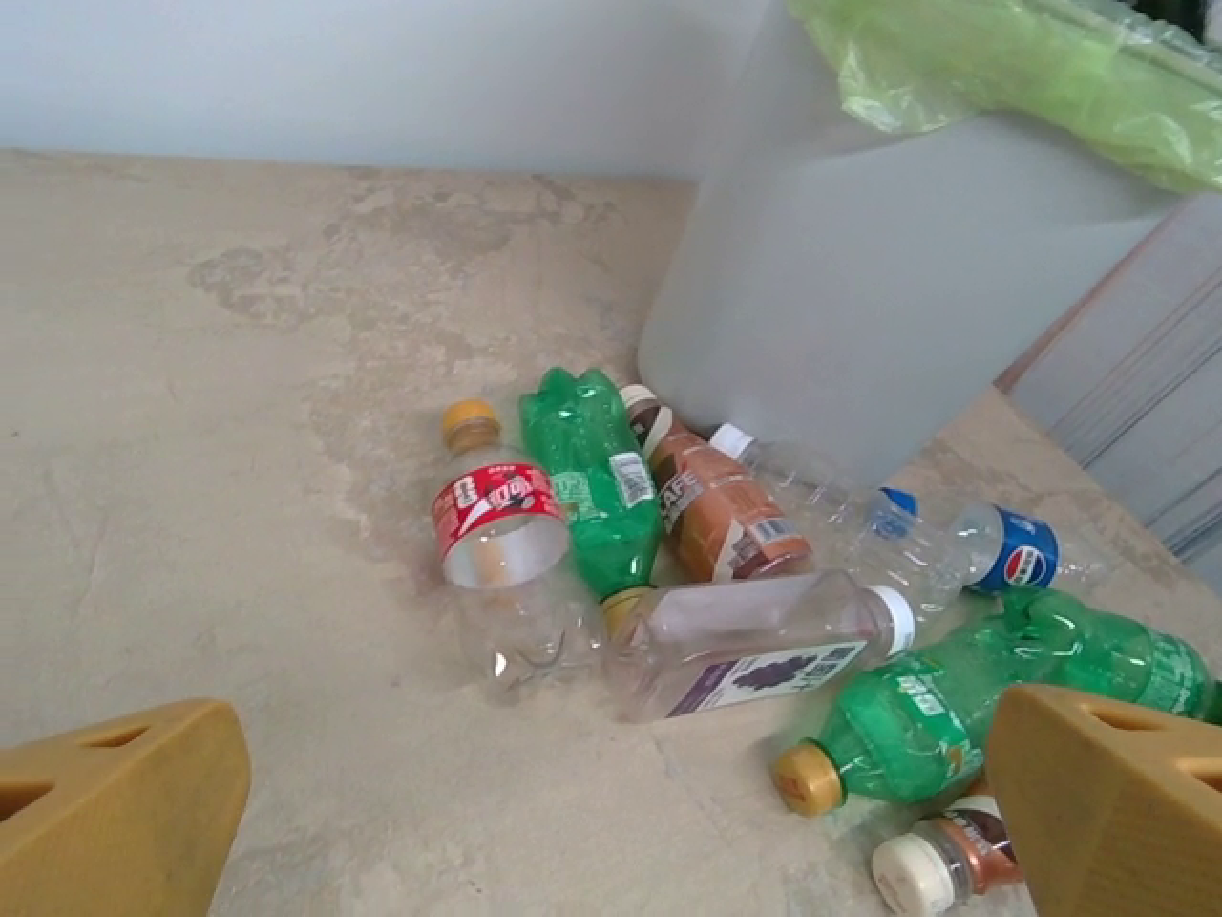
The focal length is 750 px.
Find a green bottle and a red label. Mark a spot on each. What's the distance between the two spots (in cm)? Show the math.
Green bottle: at (902, 736), depth ≈ 34.1 cm
Red label: at (516, 488), depth ≈ 34.4 cm
Gap across the image ≈ 21.2 cm
Depth gap = 34.4 - 34.1 = 0.3 cm
Total distance = √(gap across the image² + depth gap²) = √(21.2² + 0.3²) = 21.2 cm
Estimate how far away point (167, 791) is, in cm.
8.0
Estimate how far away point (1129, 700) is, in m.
0.412
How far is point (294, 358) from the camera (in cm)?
43.9
